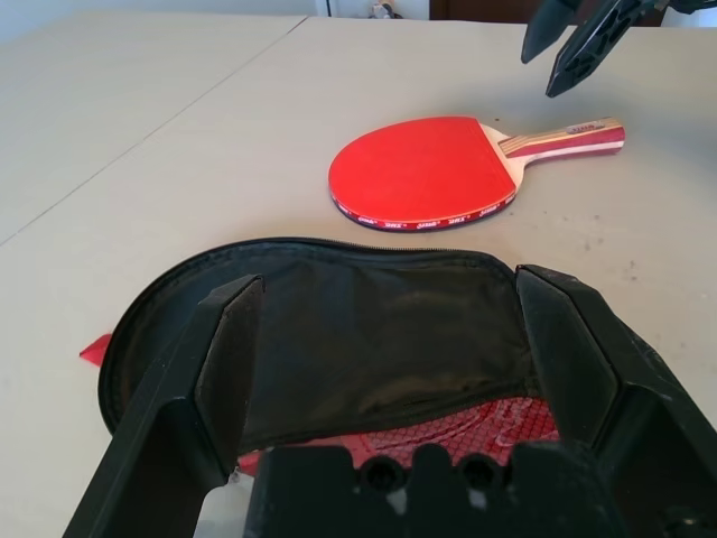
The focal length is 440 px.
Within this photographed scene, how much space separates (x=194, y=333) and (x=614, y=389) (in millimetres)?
84

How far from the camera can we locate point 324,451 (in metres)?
0.064

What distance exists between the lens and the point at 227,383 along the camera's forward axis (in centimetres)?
9.5

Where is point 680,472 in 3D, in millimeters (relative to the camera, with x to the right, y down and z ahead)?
(50, 31, 68)

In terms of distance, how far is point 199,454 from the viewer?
0.084 m

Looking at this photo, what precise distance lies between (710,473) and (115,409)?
0.943ft

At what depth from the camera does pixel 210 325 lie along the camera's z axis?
0.320ft

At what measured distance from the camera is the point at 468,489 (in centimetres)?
5.7

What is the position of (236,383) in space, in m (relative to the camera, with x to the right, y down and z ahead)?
(-0.028, 0.026, 0.101)

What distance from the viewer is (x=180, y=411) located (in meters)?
0.078

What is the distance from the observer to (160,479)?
7.3 centimetres

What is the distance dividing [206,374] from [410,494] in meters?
0.047

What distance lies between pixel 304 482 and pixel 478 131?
1.361 feet

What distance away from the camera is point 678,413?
0.232 feet

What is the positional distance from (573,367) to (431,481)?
50 millimetres

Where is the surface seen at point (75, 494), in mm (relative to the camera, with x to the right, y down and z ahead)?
(-150, 119, 230)

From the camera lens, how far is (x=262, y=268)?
32.9 centimetres

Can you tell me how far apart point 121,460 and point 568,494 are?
0.064 metres
